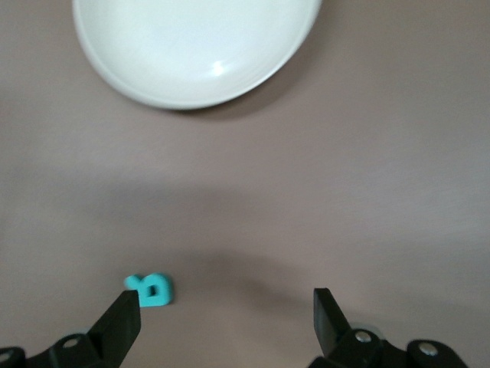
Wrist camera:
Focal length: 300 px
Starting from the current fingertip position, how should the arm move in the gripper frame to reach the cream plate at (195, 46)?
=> 3 cm left / 17 cm up / 11 cm forward
